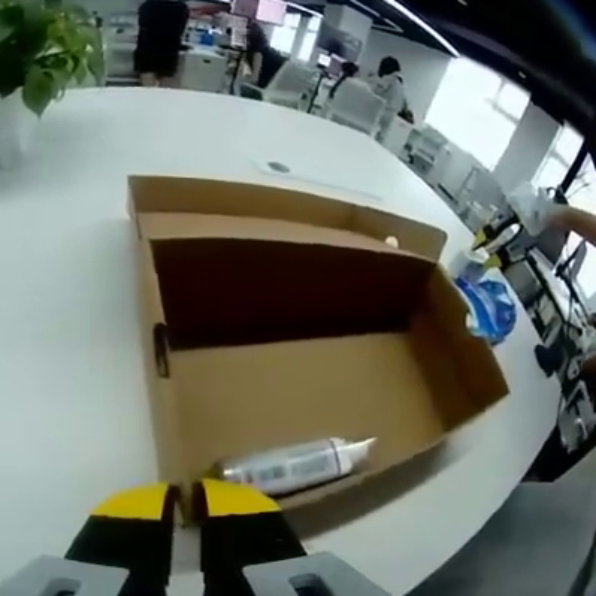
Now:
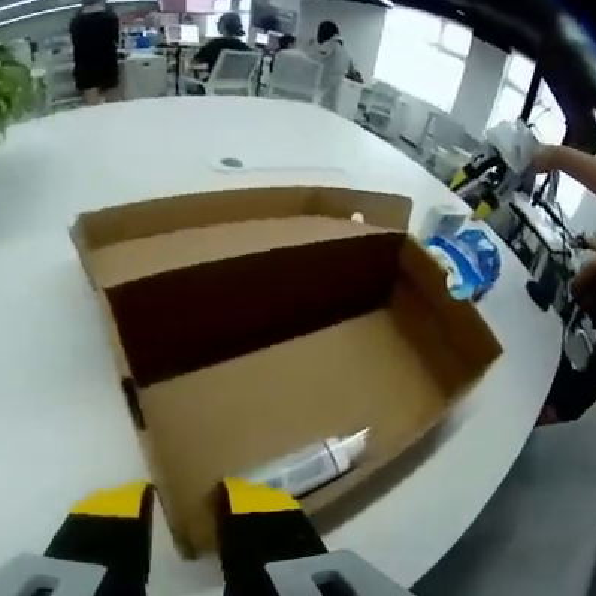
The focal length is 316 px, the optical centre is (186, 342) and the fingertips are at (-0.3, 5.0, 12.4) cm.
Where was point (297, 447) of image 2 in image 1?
[302, 442]
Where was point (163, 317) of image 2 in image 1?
[201, 284]
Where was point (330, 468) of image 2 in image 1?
[334, 467]
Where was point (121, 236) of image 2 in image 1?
[165, 206]
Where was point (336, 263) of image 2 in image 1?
[369, 275]
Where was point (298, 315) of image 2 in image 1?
[322, 318]
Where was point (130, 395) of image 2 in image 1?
[158, 344]
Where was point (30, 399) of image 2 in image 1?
[48, 345]
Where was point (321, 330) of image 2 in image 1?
[342, 338]
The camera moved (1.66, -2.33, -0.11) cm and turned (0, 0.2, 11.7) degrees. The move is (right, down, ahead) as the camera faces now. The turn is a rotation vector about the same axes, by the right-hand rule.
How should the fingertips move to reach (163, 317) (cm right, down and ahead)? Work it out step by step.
Same point in image 1: (201, 284)
Lens distortion: small
Without the rotation = (201, 284) rotated by (0, -0.2, -11.7) degrees = (188, 282)
Parallax in y = 282 - 317 = -35 px
Pixels from centre = 282 - 342 = -60 px
Depth = (focal length × move down - pixels from centre × move ahead) / parallax = (316 × (-2.33) - (-60) × (-0.11)) / (-35) = (-736.28 - 6.6) / (-35) = -742.88 / (-35) = 21.2 cm
Right of the camera = (x - centre x) × depth / focal length = (163 - 186) × 21.2 / 316 = -1.5 cm
Down from the camera = (y - centre y) × depth / focal length = (317 - 342) × 21.2 / 316 = -1.7 cm
From the fingertips = (right, down, depth) - fingertips = (-1.5, -1.7, 21.2) - (-0.3, 5.0, 12.4) = (-1.2, -6.7, 8.8) cm
Is that point where the fingertips would close? no
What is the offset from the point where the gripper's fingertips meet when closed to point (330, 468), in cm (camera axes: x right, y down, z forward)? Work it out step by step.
Same point in image 1: (334, 467)
Lens distortion: too large to triangulate
Estimated depth ≈ 18.2 cm
Right of the camera ≈ 9.6 cm
Down from the camera ≈ 8.4 cm
From the fingertips = (right, down, depth) - fingertips = (9.6, 8.4, 18.2) - (-0.3, 5.0, 12.4) = (9.9, 3.4, 5.8) cm
Is that point where the fingertips would close? no
